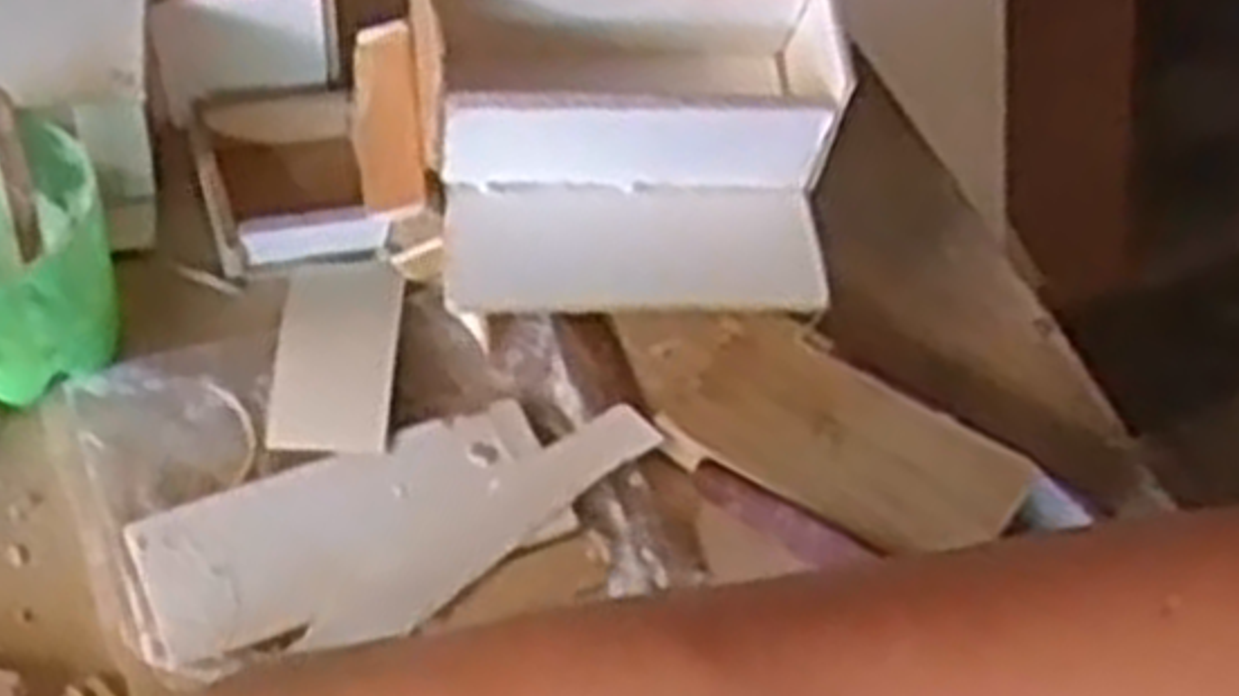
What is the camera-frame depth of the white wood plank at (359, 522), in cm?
53.4
